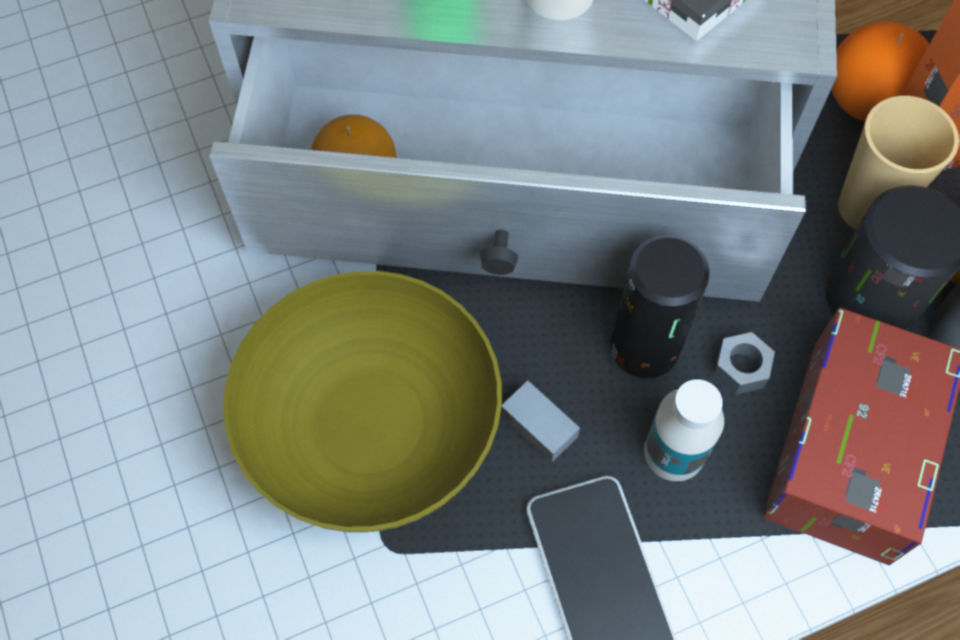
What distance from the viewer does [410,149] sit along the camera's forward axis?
925 millimetres

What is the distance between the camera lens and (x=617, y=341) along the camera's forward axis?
83.1 centimetres

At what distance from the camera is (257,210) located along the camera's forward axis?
82.5cm

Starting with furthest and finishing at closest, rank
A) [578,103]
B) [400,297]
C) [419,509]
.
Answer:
[578,103] > [400,297] > [419,509]

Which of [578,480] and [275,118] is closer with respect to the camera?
[578,480]

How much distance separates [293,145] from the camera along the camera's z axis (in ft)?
3.043

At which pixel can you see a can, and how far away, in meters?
(898, 256), 0.774 meters

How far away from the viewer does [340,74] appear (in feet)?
3.054

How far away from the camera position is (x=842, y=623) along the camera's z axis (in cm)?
155.6

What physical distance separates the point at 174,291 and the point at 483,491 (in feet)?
0.961

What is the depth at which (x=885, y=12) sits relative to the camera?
200.5 centimetres

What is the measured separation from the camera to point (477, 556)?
0.799m

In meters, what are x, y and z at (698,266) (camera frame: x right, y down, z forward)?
(0.144, -0.035, 0.745)

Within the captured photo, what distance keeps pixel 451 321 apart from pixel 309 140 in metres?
0.215

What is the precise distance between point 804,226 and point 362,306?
36.2 cm

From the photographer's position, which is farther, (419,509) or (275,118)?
(275,118)

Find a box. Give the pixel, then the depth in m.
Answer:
(867, 438), 0.764 m

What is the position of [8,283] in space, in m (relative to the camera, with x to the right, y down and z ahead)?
(-0.373, -0.029, 0.893)

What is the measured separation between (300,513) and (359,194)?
22.3cm
